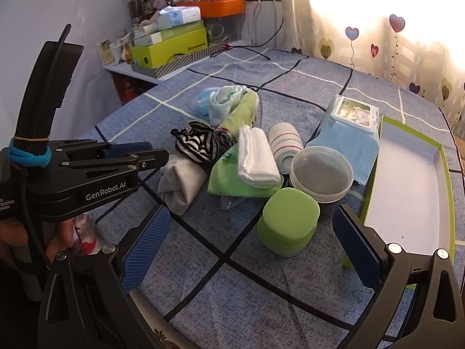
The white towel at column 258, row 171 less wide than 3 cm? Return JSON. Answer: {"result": false}
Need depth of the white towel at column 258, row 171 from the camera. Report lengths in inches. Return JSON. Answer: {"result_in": 8.0}
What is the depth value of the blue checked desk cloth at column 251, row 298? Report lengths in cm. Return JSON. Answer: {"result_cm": 15.6}
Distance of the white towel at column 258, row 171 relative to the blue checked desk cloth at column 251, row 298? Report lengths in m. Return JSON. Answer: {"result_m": 0.135}
